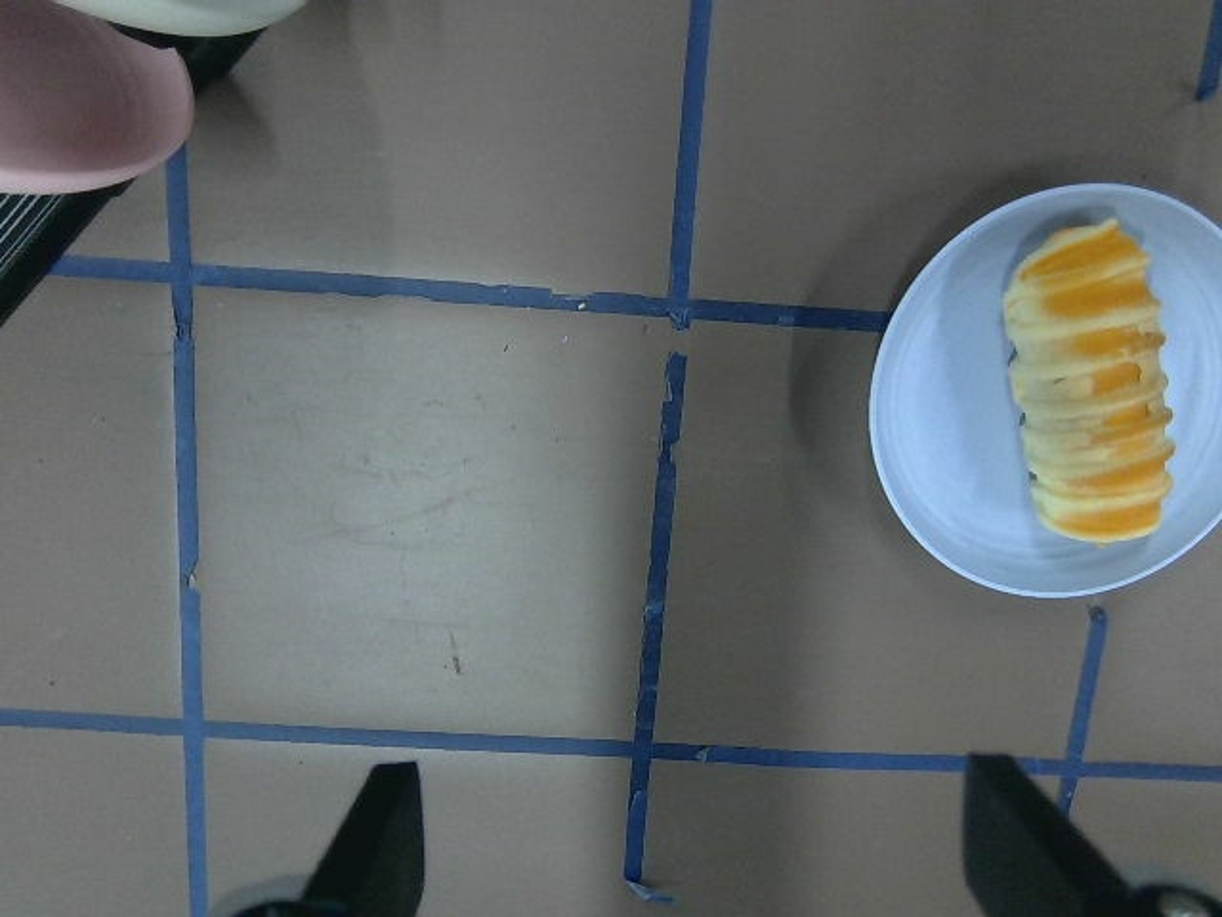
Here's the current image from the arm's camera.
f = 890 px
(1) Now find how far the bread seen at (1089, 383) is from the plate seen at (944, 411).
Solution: approx 6.7 cm
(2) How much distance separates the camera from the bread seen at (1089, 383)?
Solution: Roughly 40.2 cm from the viewpoint.
